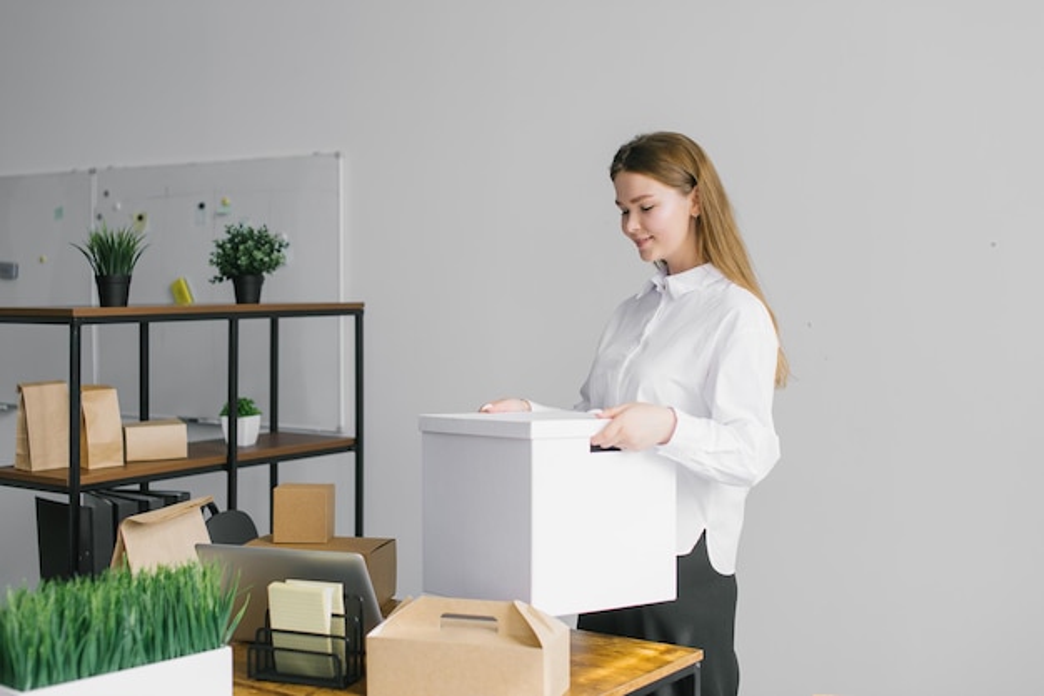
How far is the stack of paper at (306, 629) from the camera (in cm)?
165.0
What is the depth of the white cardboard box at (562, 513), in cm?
171.9
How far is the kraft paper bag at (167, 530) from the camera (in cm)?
198.8
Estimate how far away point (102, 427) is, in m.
3.316
